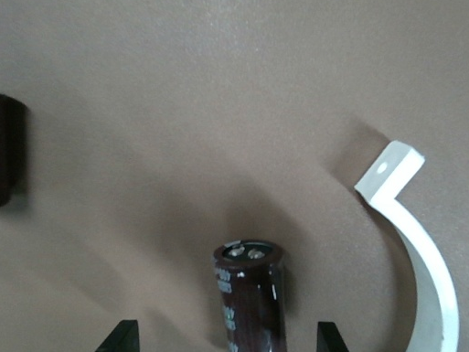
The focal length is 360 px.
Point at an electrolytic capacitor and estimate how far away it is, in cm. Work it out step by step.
Pixel: (250, 264)
Edges: (225, 319), (283, 316)
Size in the image = sqrt((283 - 225)^2 + (319 - 316)^2) = 58 px
Actual size: about 2.4 cm
Distance from the camera = focal length * actual size / size in the image = 360 * 2.4 / 58 = 14.9 cm
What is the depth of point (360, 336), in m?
0.173
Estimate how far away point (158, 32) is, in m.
0.140
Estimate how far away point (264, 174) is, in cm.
15.3
